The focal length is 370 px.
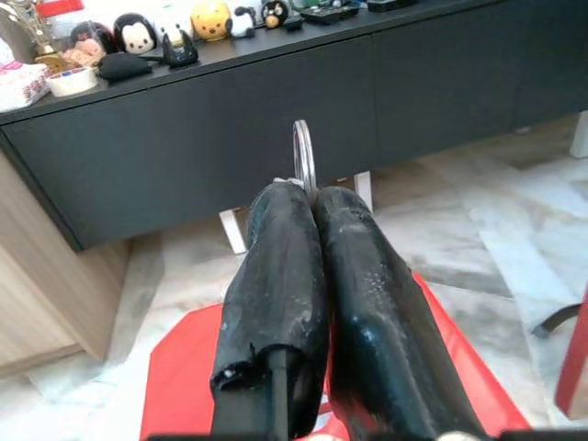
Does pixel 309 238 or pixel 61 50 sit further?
pixel 61 50

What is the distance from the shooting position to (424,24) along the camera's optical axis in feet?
2.575

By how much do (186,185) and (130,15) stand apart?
49.3cm

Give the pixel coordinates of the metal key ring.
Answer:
[302, 159]

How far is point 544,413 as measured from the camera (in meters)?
0.624

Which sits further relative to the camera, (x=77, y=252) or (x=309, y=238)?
(x=77, y=252)

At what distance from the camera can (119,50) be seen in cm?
96.3

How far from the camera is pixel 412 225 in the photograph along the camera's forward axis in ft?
3.473

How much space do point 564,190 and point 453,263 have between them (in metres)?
0.425

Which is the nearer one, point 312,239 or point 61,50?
point 312,239

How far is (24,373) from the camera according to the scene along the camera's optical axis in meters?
0.890

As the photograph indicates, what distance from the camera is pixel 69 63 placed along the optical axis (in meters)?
0.863

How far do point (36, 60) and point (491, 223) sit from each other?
123.7 centimetres

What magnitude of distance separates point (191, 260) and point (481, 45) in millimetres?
947

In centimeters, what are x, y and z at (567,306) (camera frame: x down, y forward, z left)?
(18.3, 72.5, -54.6)

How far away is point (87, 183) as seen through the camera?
814 millimetres

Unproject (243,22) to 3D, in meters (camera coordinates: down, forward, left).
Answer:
(-0.472, 0.910, 0.120)

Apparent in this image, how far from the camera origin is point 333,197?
0.268 ft
